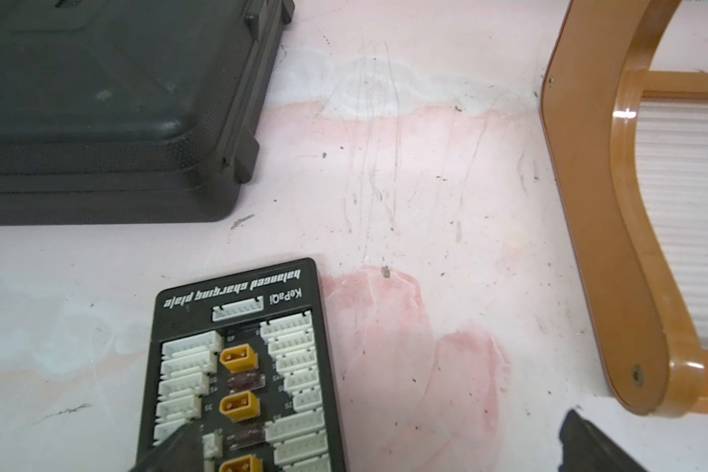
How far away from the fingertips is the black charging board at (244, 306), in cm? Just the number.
8.3

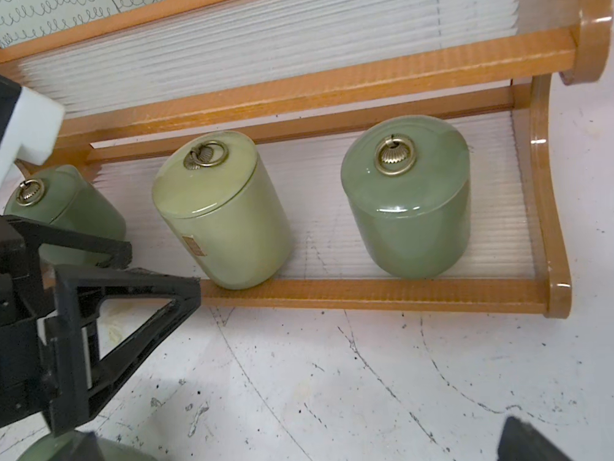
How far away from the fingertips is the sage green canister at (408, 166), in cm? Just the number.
16.5

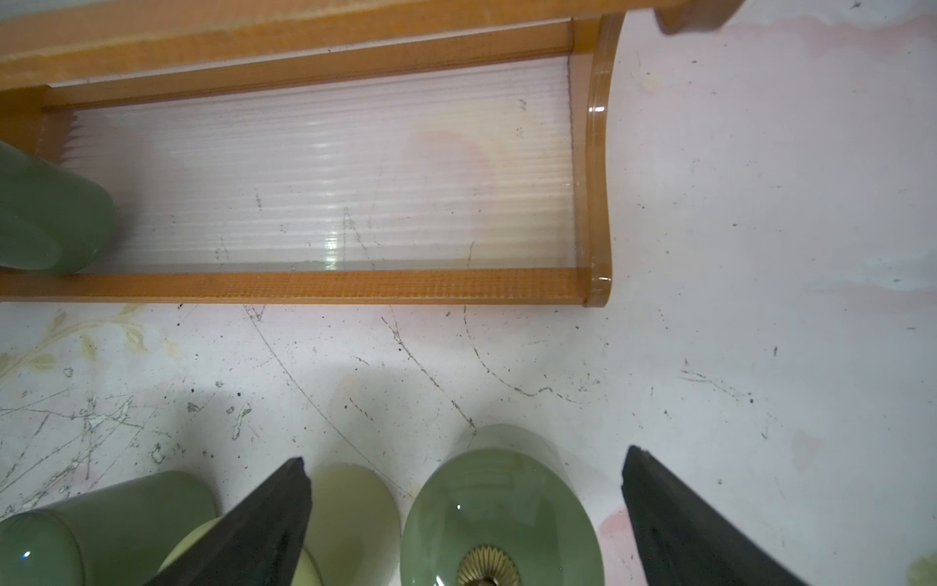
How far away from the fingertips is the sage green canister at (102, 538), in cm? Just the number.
20.1

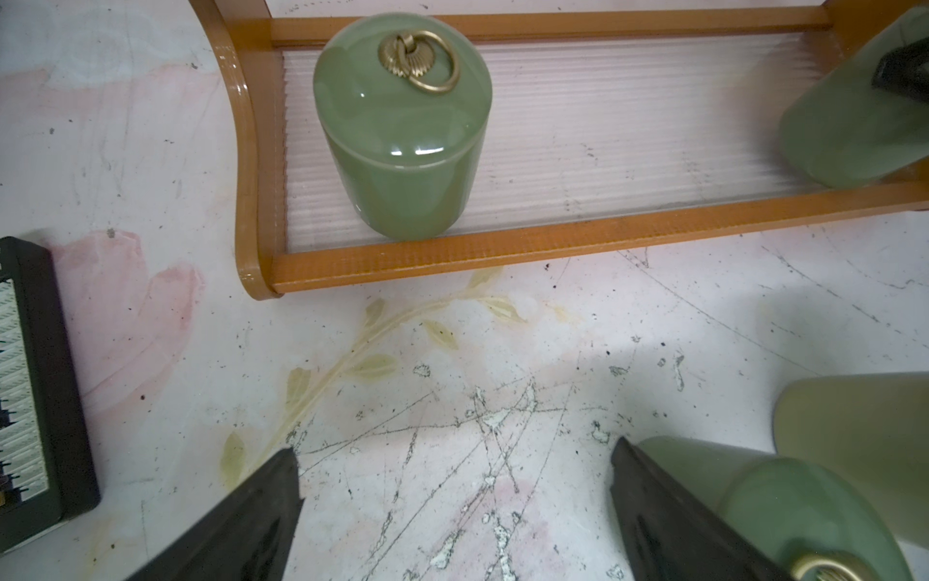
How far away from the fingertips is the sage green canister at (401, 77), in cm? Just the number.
12.7

